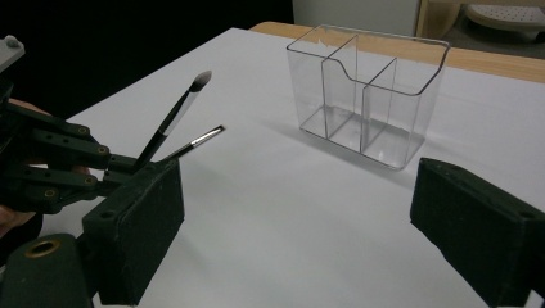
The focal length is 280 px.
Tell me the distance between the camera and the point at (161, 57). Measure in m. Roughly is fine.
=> 1.33 m
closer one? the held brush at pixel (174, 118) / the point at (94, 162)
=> the held brush at pixel (174, 118)
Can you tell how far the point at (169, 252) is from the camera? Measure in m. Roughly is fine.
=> 0.25 m
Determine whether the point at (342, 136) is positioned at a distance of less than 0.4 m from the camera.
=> yes
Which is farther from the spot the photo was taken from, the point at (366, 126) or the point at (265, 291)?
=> the point at (366, 126)
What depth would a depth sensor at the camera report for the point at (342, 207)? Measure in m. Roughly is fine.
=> 0.25 m
